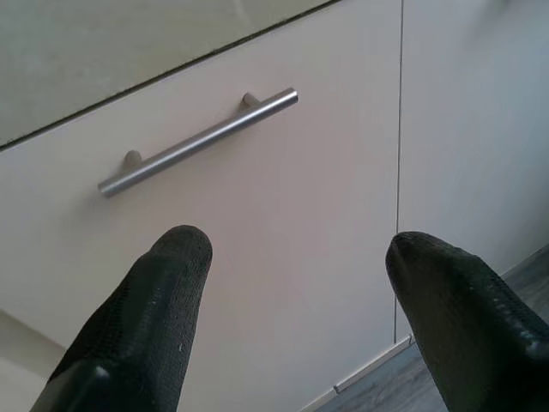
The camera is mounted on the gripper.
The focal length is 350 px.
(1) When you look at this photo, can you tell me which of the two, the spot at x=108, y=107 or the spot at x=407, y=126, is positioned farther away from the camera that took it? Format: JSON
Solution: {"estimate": "spot at x=407, y=126"}
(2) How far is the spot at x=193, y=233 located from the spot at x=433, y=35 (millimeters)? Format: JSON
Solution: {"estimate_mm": 307}
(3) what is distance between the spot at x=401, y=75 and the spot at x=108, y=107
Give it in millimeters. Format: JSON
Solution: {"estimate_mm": 248}
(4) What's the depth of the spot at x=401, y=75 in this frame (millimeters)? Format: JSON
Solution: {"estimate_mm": 316}
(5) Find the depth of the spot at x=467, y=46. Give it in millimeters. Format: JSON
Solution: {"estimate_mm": 328}
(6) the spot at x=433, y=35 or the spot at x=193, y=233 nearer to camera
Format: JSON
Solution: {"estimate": "spot at x=193, y=233"}
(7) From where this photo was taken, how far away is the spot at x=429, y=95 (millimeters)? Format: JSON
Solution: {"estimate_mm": 345}
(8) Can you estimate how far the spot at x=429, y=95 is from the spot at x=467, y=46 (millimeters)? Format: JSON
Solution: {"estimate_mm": 53}
